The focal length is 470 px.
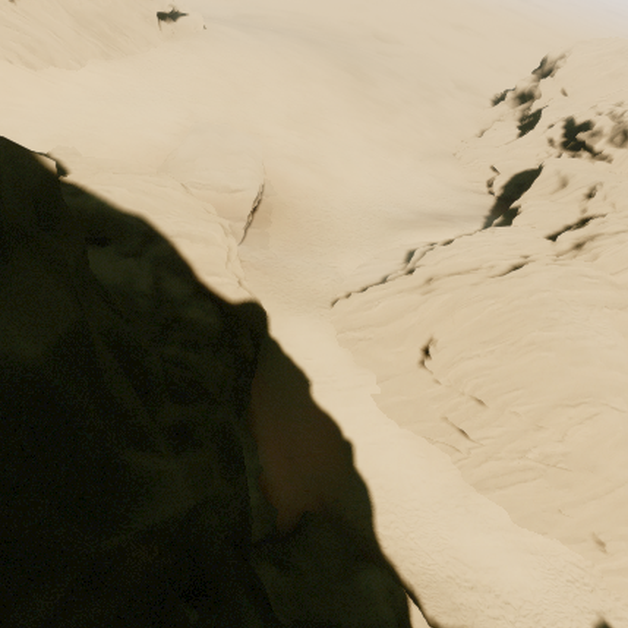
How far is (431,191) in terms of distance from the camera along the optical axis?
5139cm

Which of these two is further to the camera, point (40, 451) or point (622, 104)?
point (622, 104)

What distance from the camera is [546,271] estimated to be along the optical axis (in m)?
30.3

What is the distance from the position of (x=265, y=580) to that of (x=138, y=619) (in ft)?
66.4

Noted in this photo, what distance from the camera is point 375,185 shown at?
4885 cm

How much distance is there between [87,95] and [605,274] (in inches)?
1717

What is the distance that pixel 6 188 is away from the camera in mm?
4419

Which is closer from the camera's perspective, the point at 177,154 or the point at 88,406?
the point at 88,406

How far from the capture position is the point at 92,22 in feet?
137

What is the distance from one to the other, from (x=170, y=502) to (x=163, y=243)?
18.1m

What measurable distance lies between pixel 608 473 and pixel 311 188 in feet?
101

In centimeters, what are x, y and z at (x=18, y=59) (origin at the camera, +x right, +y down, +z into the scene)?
(-2648, -2273, 3727)

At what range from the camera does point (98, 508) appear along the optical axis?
448cm

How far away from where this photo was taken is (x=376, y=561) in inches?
1105

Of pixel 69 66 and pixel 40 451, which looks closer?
pixel 40 451

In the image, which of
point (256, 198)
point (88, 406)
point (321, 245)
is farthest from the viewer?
point (321, 245)

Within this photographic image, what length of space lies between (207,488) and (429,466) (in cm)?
2851

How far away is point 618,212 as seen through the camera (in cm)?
3598

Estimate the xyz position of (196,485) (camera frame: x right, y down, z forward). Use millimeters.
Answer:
(-1328, 1876, 5412)

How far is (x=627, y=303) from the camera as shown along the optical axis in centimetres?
2996

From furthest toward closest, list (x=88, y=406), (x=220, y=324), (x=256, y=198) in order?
1. (x=256, y=198)
2. (x=220, y=324)
3. (x=88, y=406)

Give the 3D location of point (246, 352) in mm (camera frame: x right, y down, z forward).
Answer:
(-3418, 1786, 23470)

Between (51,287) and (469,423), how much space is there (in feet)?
95.5
